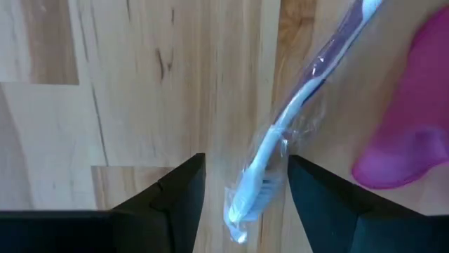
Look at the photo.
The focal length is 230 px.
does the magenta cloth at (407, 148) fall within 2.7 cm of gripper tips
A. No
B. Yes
A. No

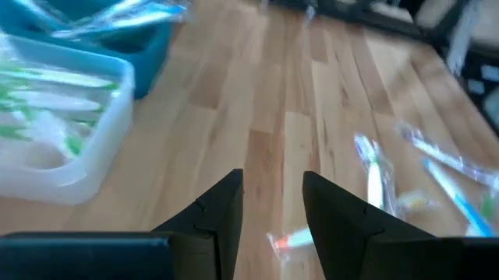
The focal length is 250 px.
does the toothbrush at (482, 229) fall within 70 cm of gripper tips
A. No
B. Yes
B. Yes

